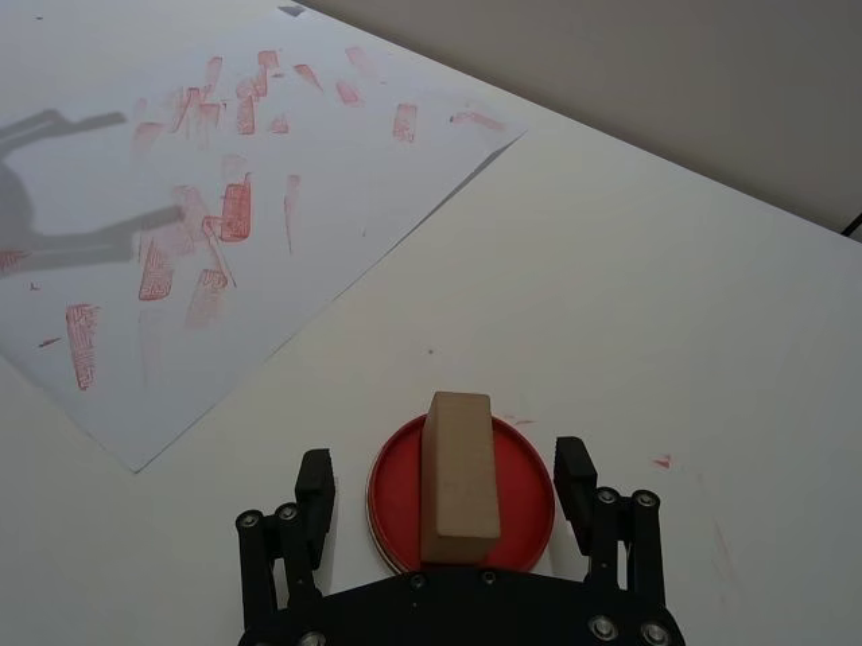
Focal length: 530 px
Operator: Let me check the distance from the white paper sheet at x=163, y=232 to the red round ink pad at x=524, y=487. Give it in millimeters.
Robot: 197
